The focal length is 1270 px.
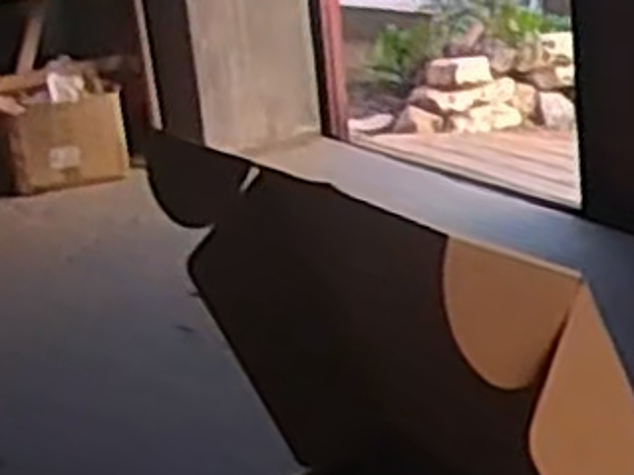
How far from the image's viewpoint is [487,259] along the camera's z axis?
1.781 ft

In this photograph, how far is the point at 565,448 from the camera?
0.566 meters

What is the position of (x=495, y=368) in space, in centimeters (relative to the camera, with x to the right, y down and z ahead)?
(7.9, 5.8, 55.3)

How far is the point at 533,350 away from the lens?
0.560m

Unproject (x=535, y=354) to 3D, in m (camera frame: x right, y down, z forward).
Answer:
(0.098, 0.053, 0.561)

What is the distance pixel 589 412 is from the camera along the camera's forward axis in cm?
57.7

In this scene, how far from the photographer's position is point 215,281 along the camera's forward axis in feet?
2.906

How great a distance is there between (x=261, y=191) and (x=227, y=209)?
2.6 centimetres

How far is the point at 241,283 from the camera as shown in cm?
88.7

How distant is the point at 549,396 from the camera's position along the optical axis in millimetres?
559

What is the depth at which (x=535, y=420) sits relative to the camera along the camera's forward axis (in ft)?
1.819

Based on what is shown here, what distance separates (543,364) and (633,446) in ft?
0.245

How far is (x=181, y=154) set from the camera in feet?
2.767

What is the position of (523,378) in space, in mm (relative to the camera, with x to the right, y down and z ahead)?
(92, 63, 560)
